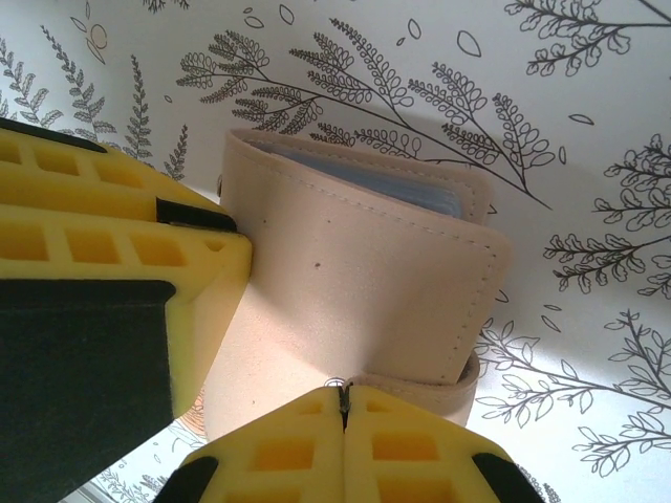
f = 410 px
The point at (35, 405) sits 6 centimetres from the camera.
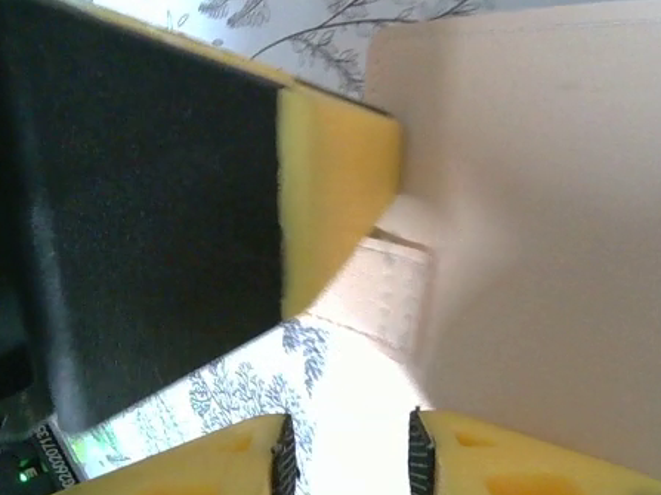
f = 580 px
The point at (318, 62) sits 15 centimetres from the camera.
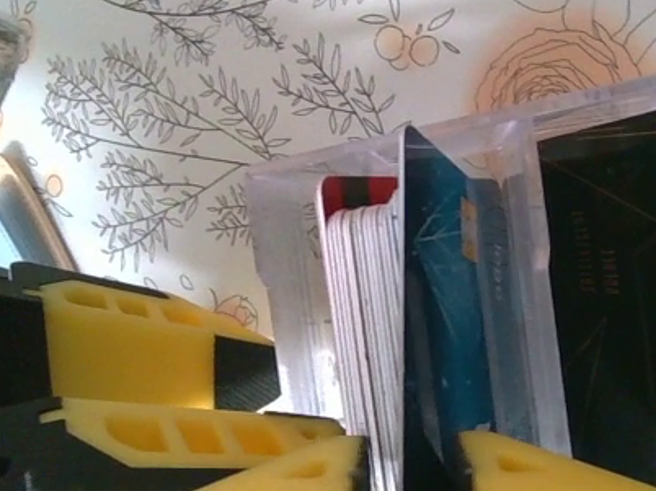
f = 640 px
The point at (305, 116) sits 19 centimetres from the camera.
